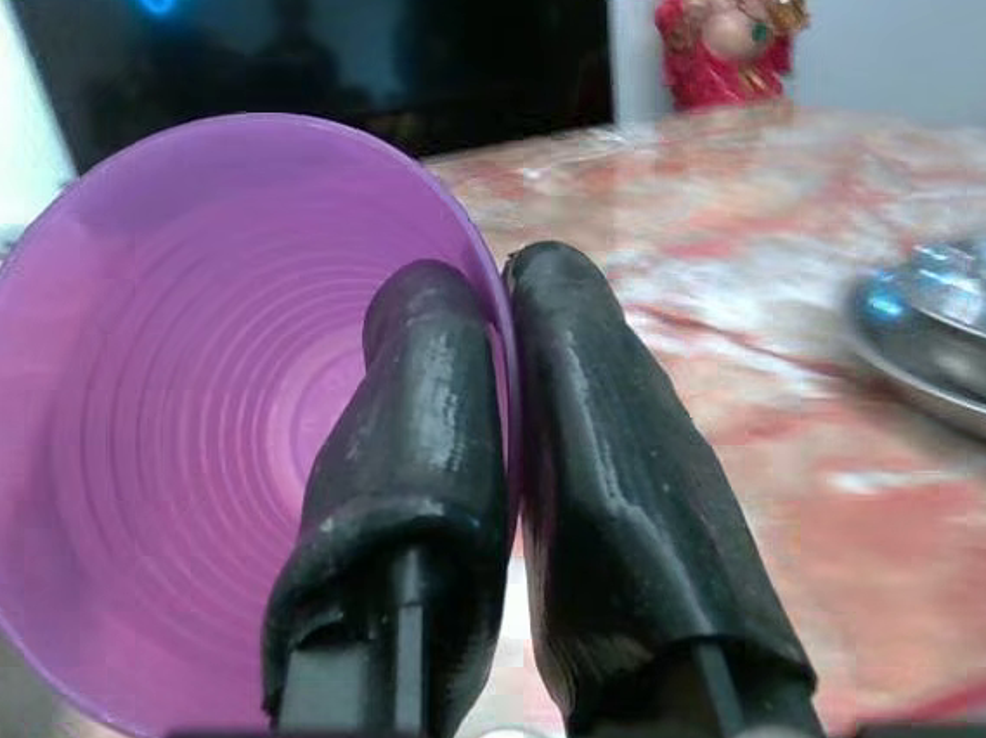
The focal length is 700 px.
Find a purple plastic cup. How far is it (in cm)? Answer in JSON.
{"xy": [162, 366], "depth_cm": 12.8}
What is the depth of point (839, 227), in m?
0.561
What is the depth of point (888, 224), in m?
0.558
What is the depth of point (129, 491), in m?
0.119
